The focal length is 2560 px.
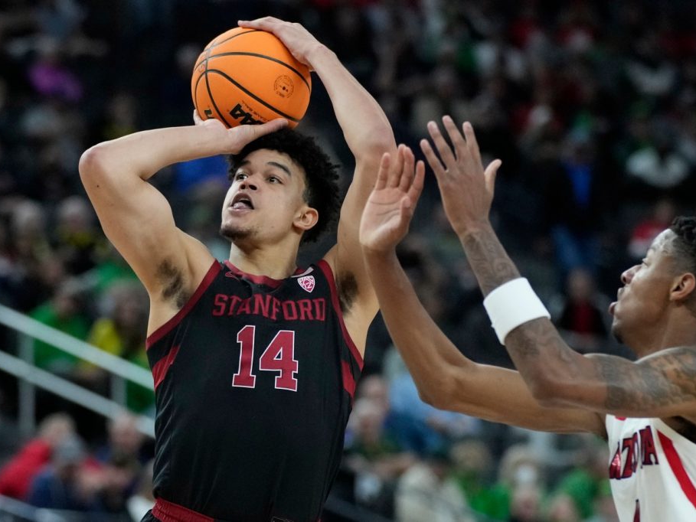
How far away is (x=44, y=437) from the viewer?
60.9 feet

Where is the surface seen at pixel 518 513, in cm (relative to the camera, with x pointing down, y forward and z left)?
(202, 2045, -137)

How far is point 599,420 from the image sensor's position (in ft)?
33.5

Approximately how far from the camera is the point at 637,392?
8.32 metres

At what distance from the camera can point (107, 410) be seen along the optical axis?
1992 cm

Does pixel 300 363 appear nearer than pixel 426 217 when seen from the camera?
Yes

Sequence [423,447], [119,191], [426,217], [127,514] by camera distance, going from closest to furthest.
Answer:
1. [119,191]
2. [127,514]
3. [423,447]
4. [426,217]

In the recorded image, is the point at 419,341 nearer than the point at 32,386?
Yes

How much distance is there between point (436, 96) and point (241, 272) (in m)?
20.5

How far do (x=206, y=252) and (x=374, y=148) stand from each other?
793 millimetres

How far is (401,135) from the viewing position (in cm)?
2822

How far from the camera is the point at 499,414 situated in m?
10.0

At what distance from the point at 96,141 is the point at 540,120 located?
738cm

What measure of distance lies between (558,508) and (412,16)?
14.2 meters

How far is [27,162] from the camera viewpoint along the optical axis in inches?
961

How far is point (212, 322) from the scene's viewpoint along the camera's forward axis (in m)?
9.32

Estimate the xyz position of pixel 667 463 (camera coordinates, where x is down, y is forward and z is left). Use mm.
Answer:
(716, 9041, -1130)

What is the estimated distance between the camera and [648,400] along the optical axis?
835 cm

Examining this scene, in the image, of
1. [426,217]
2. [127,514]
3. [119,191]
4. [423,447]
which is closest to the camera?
[119,191]

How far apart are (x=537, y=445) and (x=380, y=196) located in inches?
579

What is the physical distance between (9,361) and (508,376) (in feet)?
34.5

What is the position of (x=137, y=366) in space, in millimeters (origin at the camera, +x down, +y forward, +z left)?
(841, 20446, 1683)

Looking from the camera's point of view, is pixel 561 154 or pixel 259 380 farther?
pixel 561 154
